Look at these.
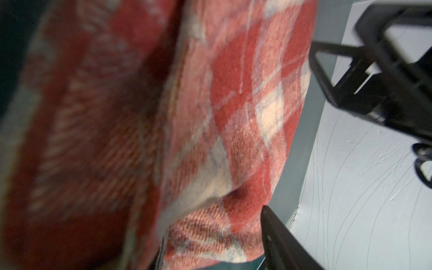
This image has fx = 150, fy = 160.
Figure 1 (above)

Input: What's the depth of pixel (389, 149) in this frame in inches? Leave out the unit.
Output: 17.2
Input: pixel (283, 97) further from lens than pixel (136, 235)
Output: Yes
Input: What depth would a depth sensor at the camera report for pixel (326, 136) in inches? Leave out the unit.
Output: 21.0
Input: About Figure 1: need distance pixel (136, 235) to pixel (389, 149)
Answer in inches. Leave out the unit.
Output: 26.0
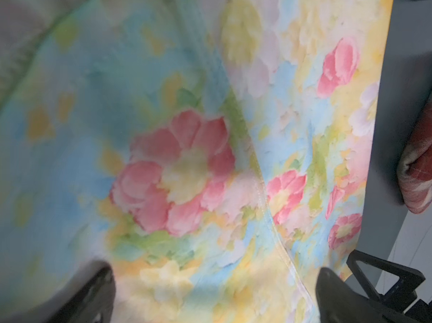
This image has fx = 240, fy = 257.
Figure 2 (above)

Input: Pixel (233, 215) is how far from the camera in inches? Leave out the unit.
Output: 5.1
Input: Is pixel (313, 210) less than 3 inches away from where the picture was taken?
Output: No
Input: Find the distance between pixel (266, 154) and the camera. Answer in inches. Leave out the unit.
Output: 5.0
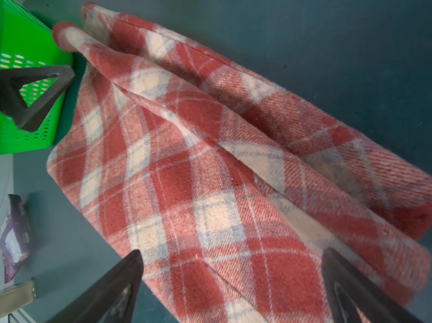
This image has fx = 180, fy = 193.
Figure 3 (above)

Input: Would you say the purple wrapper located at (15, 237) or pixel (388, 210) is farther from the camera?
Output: purple wrapper located at (15, 237)
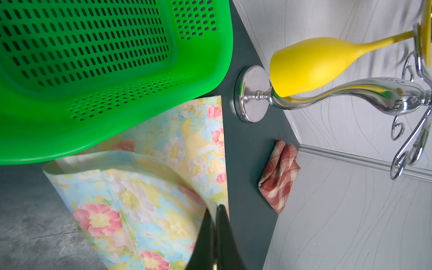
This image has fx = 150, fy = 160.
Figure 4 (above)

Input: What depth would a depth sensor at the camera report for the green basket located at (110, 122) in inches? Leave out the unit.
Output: 5.1
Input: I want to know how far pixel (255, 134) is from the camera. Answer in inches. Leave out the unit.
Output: 18.3
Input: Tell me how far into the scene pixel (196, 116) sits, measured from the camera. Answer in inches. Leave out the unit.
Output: 11.7
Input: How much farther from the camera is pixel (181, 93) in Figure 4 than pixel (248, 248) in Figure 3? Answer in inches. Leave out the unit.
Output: 1.1
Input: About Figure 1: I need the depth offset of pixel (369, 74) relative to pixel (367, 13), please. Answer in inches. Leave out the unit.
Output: 3.5
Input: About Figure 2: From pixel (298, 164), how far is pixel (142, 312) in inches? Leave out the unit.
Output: 4.3
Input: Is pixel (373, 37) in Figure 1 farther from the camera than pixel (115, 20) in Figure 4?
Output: No
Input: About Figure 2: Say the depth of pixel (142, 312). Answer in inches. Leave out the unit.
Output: 4.5
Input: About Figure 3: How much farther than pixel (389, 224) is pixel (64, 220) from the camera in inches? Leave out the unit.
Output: 10.8
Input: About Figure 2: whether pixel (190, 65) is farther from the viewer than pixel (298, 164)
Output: No
